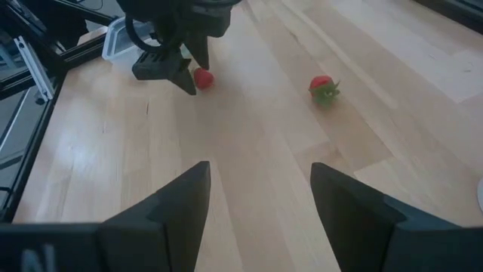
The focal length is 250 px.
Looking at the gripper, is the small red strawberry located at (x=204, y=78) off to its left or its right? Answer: left
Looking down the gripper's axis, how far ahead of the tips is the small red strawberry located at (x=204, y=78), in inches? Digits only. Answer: 13.0
